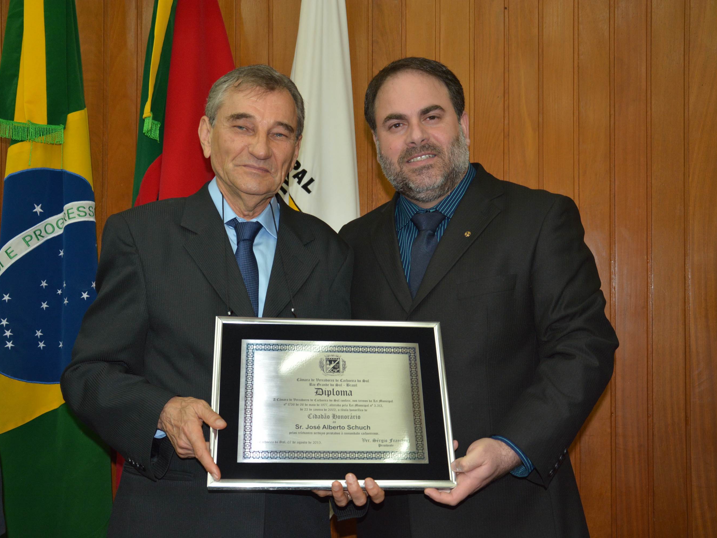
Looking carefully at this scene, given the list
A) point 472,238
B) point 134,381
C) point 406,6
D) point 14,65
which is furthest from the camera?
point 406,6

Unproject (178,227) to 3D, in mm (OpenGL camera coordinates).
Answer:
(-585, 134, -1917)

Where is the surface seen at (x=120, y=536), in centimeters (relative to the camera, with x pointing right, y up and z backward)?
(-68, -77, -170)

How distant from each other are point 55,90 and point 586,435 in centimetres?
337

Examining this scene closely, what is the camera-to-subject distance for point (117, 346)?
5.74 ft

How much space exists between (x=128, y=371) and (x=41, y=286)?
4.98ft

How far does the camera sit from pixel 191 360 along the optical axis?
1.78 m

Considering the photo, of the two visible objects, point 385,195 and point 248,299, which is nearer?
point 248,299

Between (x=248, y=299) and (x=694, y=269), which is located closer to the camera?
(x=248, y=299)

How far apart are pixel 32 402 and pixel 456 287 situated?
231cm

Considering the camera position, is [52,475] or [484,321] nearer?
[484,321]

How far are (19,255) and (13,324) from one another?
348mm

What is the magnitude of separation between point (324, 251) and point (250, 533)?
37.3 inches

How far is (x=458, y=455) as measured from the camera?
73.7 inches

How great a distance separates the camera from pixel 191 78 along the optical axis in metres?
3.07

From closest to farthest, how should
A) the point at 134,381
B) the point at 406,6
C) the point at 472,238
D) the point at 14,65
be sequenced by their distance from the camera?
the point at 134,381, the point at 472,238, the point at 14,65, the point at 406,6

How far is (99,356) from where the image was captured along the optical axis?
1738 mm

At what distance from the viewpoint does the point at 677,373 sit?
130 inches

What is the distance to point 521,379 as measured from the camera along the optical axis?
193cm

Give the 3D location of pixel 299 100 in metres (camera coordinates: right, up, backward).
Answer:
(-0.21, 0.62, -2.16)

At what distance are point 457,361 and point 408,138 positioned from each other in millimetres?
875

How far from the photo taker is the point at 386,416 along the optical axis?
1.61m

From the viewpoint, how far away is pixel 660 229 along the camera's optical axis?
335 cm
